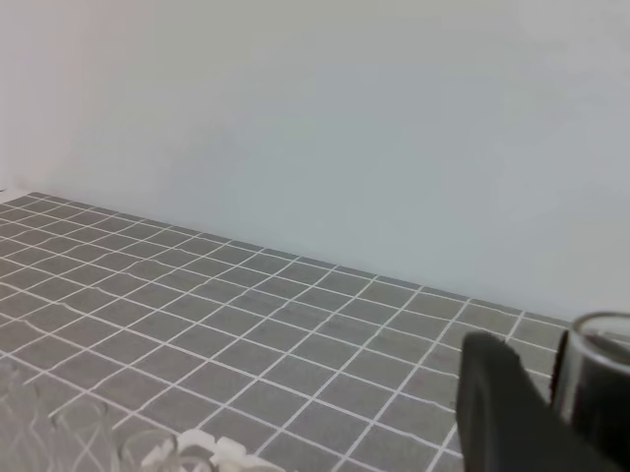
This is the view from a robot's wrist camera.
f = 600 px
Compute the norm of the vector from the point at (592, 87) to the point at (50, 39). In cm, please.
61.1 cm

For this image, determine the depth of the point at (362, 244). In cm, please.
60.5 cm

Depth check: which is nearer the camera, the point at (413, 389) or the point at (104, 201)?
the point at (413, 389)

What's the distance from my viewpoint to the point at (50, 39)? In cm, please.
73.4 cm

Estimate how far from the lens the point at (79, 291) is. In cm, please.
57.0 cm

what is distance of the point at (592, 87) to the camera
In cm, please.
45.0 cm

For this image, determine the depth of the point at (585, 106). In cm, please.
45.7 cm

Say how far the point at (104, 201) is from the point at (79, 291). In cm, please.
25.1 cm

